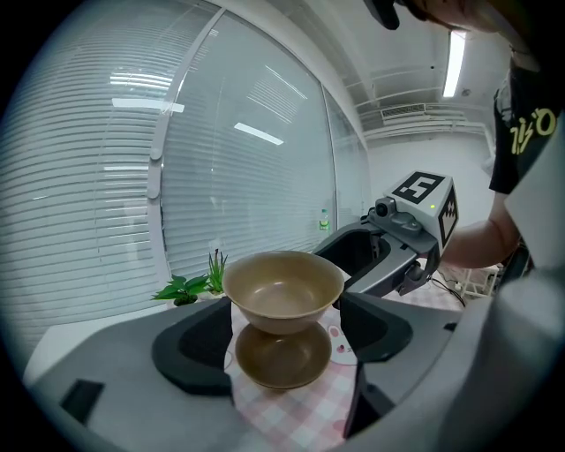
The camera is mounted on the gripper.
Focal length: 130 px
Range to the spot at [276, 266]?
12.5 centimeters.
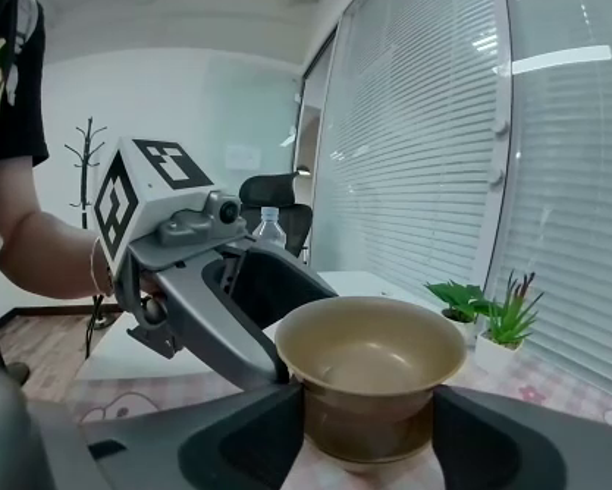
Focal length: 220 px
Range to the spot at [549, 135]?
20.9 centimeters.
